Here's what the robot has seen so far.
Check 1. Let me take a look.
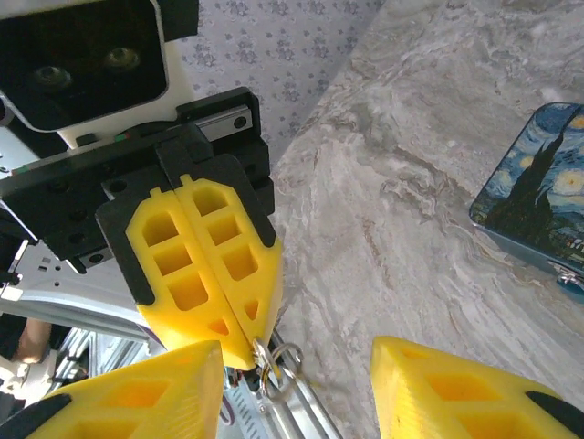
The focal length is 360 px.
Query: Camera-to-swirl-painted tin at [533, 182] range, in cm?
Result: 29.6 centimetres.
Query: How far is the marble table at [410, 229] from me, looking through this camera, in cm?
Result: 45.7 centimetres.
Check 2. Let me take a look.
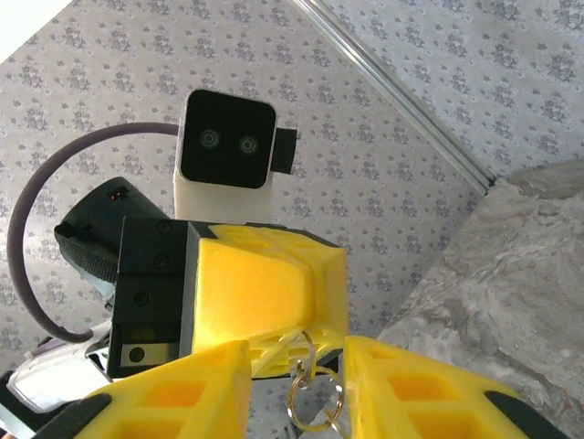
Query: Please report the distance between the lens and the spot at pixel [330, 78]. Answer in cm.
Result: 82.4 centimetres.
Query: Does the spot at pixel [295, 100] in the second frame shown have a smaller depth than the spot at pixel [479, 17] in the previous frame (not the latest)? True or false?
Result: False.
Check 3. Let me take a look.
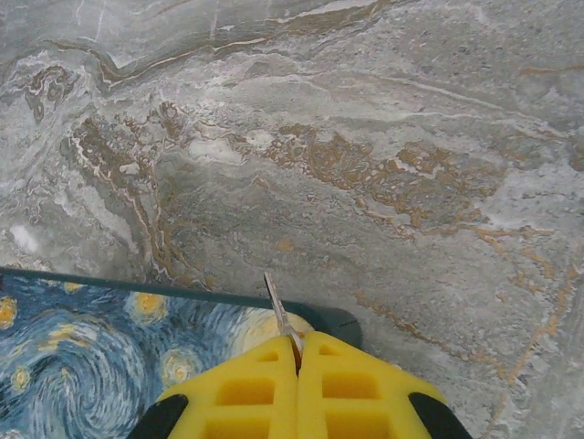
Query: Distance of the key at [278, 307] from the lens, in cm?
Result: 11.0 centimetres.
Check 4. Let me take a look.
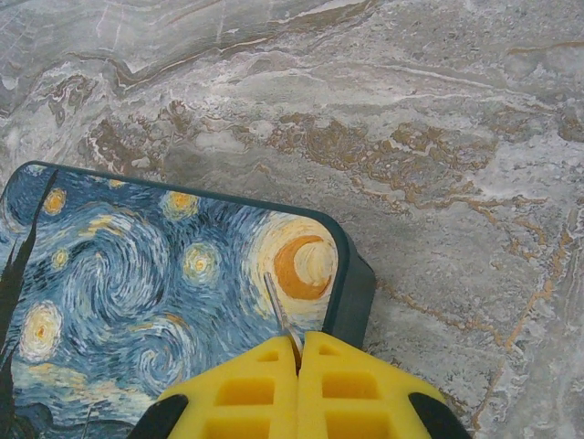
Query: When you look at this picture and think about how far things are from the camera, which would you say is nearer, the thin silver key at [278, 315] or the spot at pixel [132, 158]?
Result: The thin silver key at [278, 315].
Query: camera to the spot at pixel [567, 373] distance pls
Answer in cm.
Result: 13.9 centimetres.
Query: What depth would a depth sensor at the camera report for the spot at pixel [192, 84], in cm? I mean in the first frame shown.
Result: 70.3 centimetres.
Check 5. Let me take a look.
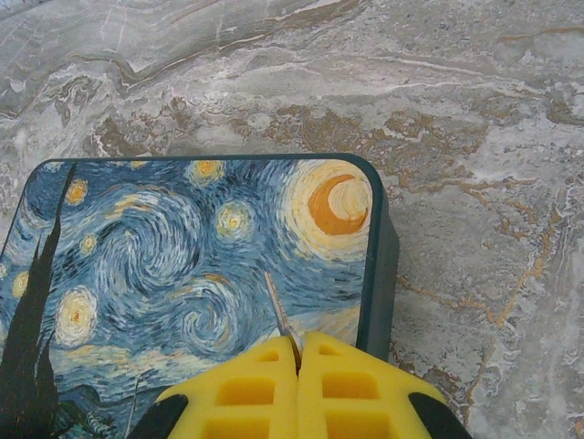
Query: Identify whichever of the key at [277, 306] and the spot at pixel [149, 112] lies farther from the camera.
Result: The spot at pixel [149, 112].
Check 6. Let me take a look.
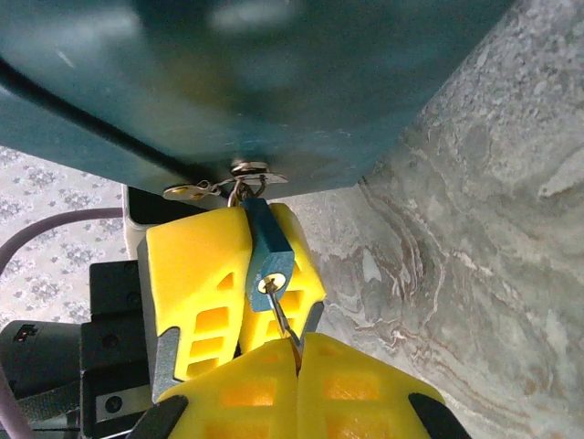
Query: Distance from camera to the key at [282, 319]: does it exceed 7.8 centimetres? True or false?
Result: True.
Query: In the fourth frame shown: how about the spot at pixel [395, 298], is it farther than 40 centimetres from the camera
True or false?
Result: False.
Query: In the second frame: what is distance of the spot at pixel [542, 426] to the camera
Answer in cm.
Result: 5.4 centimetres.
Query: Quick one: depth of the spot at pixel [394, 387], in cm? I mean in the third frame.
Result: 6.5 centimetres.
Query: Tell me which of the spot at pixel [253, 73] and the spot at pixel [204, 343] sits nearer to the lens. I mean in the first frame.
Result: The spot at pixel [204, 343].
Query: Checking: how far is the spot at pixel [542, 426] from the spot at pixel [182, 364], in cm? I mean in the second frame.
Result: 6.5 centimetres.
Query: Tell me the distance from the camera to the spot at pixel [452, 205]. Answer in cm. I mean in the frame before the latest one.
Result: 17.1 centimetres.
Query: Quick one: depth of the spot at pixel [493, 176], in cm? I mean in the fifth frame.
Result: 16.8 centimetres.
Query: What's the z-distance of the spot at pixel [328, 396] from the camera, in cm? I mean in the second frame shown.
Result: 77.3 centimetres.
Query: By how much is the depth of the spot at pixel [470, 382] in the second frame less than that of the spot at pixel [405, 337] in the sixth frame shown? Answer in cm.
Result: 9.2 centimetres.
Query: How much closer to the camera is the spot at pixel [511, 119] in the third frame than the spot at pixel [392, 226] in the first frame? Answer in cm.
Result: 30.8 centimetres.
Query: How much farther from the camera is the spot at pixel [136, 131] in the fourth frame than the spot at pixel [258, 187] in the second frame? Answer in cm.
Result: 8.8 centimetres.
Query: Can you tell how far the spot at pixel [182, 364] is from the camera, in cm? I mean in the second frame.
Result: 7.6 centimetres.
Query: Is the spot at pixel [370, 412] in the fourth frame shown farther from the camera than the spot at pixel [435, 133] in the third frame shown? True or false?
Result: False.
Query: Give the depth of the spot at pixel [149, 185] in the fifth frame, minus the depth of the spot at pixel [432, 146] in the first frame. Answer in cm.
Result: -34.4 centimetres.
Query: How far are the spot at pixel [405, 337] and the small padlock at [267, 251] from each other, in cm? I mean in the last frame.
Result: 9.7 centimetres.
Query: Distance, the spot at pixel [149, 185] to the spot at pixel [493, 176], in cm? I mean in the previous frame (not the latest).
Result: 15.5 centimetres.
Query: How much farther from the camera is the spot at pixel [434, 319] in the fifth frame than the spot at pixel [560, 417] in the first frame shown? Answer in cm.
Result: 10.5 centimetres.
